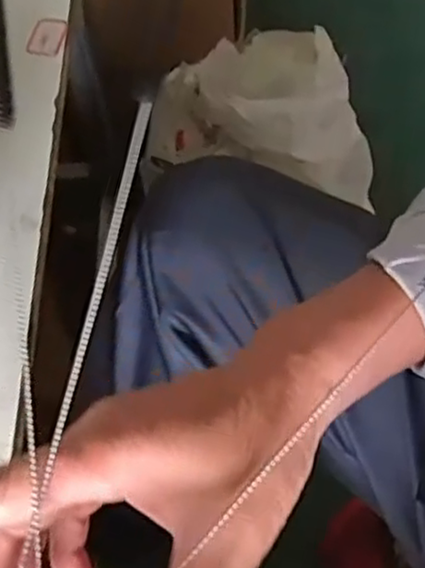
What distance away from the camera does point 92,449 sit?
255 millimetres

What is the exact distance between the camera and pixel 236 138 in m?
0.74

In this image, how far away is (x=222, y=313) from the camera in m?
0.49

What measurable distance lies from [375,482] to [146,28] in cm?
85.0

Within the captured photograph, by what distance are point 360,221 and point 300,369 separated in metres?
0.24

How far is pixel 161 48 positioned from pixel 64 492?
98.2 cm

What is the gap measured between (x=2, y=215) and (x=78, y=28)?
0.51m

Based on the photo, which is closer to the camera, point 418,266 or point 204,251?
point 418,266

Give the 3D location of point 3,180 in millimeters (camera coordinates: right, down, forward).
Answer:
(-130, -66, 445)

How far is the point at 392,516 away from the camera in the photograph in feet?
1.50

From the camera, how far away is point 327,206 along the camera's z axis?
1.648 feet

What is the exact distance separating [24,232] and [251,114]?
1.112 feet

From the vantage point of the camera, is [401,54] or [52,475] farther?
[401,54]

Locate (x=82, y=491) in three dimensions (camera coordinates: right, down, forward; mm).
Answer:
(-45, 72, 254)

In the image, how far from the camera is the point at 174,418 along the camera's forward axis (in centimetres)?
26.4

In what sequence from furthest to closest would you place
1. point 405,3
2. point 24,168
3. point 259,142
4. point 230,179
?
point 405,3 → point 259,142 → point 230,179 → point 24,168

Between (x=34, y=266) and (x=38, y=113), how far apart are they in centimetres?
11.8

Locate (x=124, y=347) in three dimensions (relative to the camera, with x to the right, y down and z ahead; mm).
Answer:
(-72, 52, 593)

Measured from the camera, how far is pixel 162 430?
0.26 m

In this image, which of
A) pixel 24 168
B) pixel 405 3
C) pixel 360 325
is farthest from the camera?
pixel 405 3

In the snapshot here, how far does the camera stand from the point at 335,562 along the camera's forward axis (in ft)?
2.74

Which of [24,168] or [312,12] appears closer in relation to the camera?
[24,168]

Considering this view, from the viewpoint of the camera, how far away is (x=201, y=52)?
1130 mm
